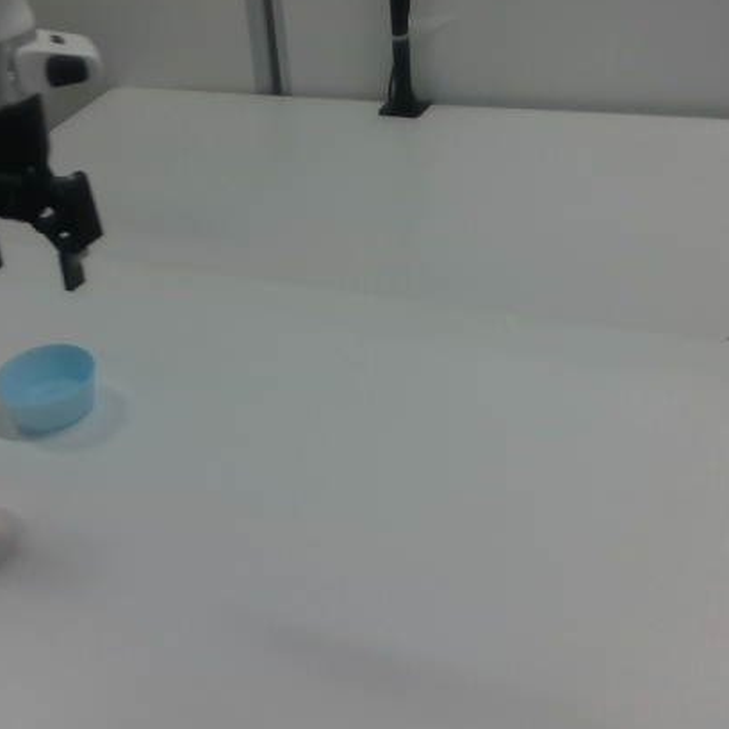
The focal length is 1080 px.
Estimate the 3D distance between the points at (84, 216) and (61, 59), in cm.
12.5
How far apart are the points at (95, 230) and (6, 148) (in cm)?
9.8
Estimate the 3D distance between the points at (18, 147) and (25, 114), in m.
0.026
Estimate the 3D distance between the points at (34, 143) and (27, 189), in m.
0.040
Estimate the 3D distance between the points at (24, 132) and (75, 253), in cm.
11.0
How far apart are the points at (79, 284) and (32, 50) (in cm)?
19.9
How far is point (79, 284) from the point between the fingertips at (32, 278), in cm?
5.5
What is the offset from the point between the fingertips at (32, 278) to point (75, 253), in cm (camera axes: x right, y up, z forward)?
4.5, 1.9, -4.5
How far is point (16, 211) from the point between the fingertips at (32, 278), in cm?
7.9
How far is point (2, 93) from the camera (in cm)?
82.0
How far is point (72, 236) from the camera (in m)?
0.879
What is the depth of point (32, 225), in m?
0.888
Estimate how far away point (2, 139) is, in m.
0.842
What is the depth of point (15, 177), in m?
0.878
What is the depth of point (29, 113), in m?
0.848
